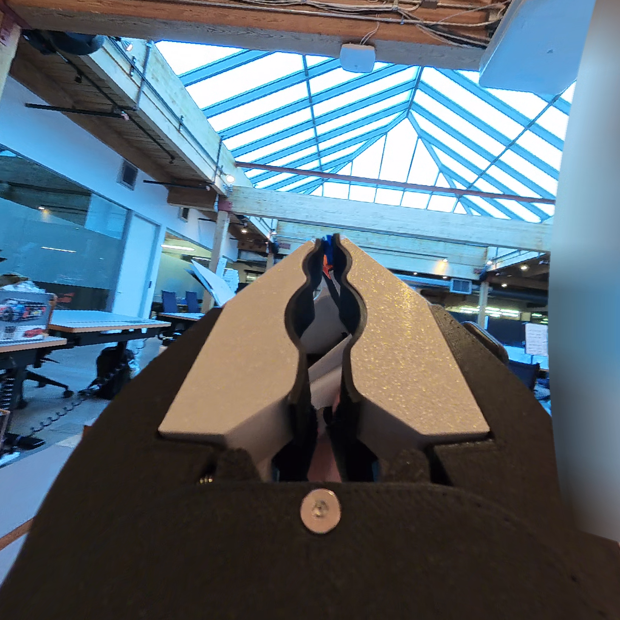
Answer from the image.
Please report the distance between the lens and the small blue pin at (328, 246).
about 13.1 cm

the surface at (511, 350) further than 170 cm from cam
yes

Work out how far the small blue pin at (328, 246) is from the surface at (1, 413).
about 37.6 cm

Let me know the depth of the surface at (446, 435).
about 6.5 cm

